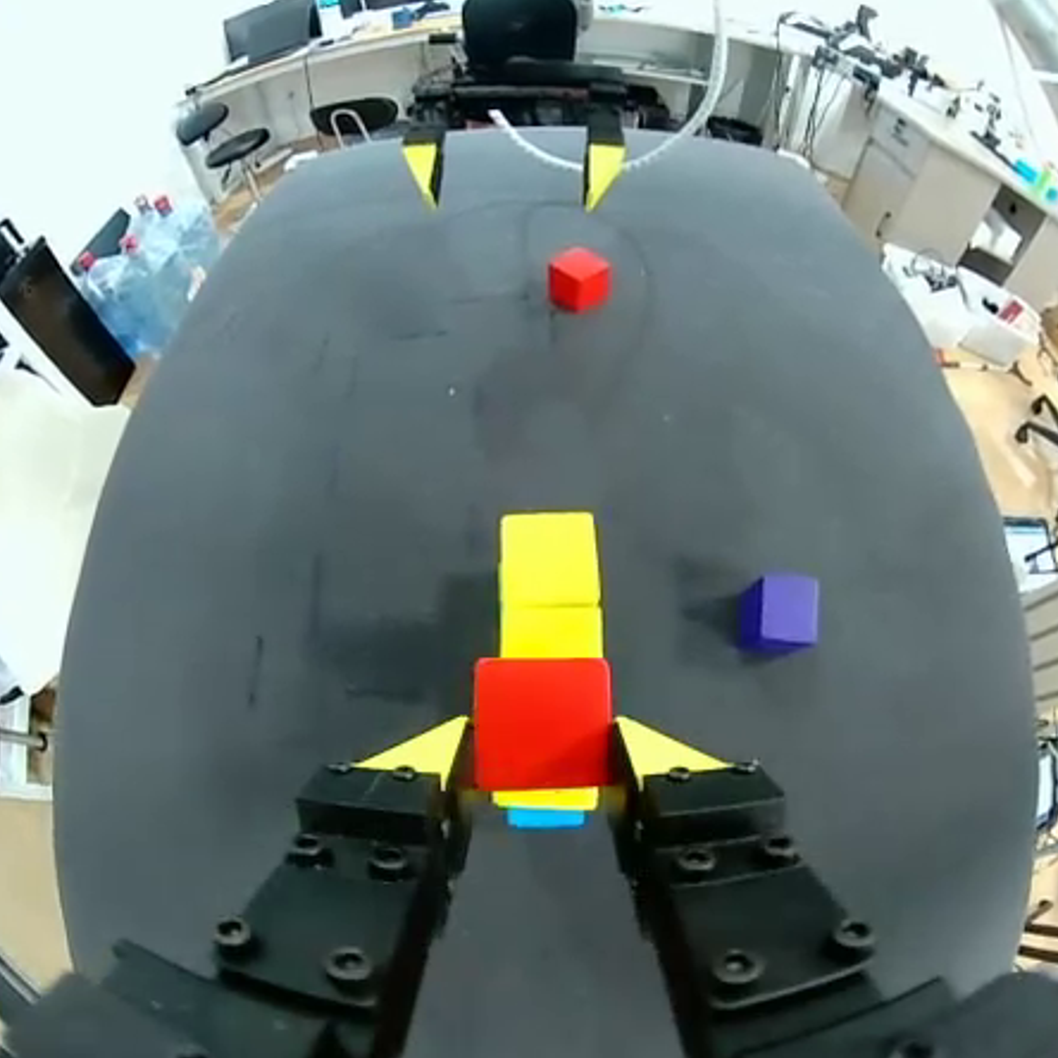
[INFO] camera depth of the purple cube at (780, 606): 20.9 cm
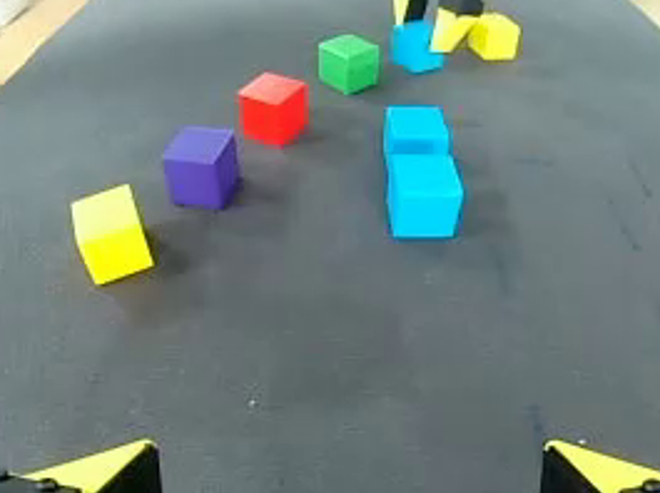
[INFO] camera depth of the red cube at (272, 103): 28.2 cm
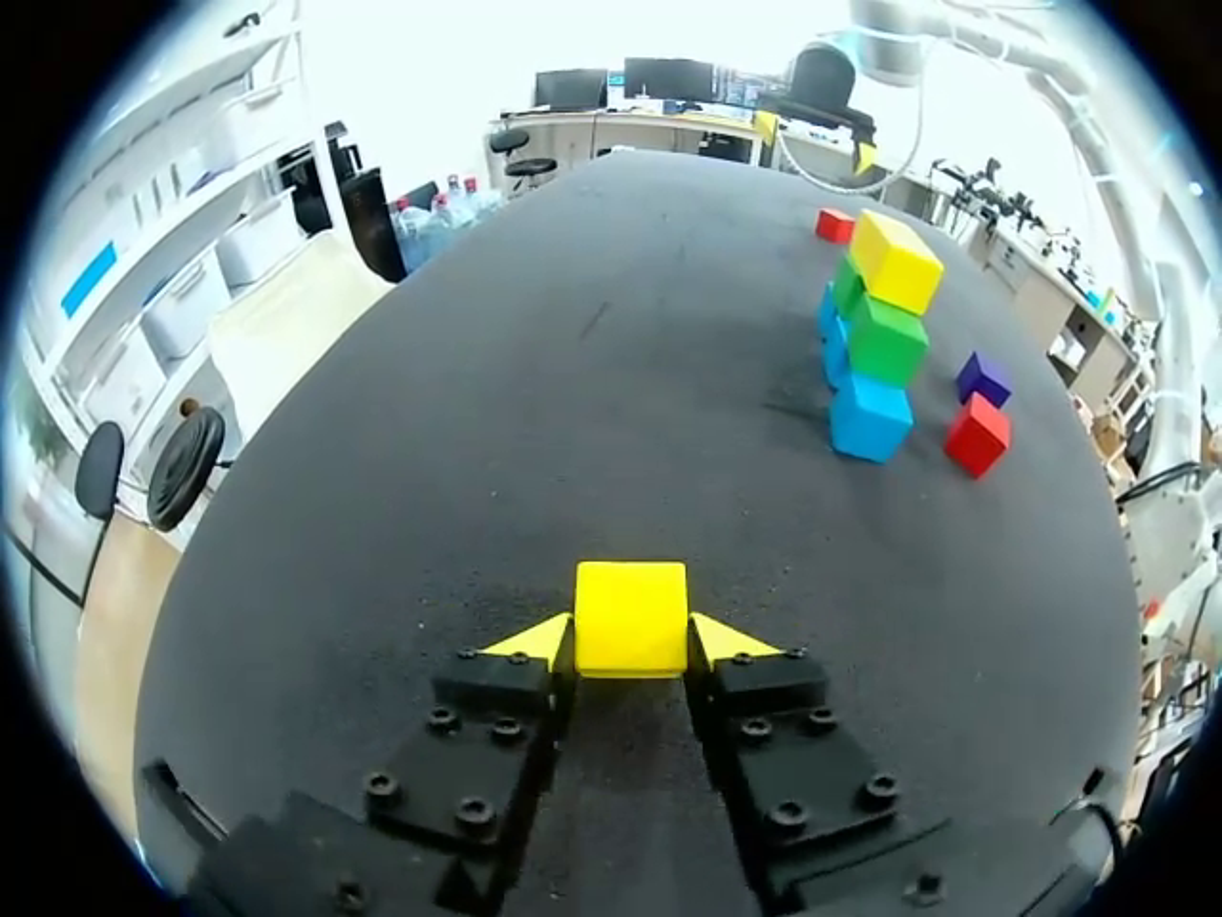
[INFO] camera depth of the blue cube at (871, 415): 15.1 cm
